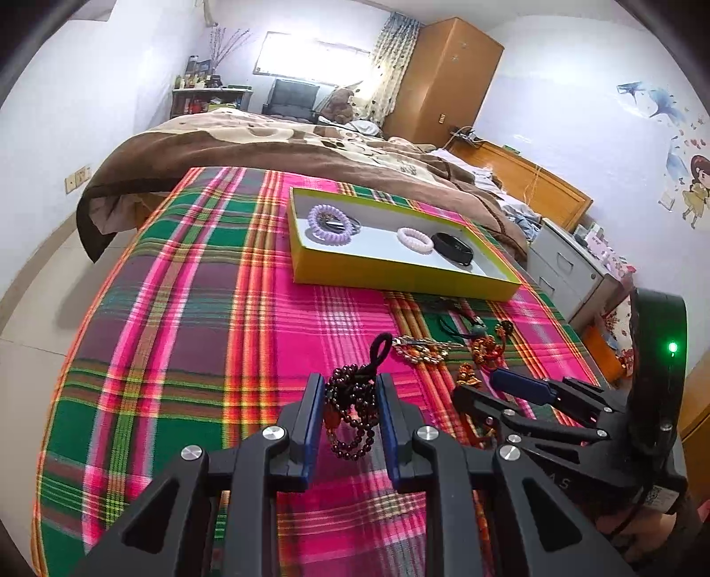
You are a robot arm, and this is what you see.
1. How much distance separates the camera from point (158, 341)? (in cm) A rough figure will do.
Approximately 14 cm.
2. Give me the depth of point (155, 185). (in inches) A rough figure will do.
21 in or so.
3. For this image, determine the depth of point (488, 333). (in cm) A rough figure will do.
Roughly 26 cm.
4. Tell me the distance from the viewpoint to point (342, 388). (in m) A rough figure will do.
I'd say 0.12 m.
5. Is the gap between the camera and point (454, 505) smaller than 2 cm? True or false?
False.
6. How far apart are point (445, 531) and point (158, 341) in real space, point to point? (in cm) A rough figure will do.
17 cm
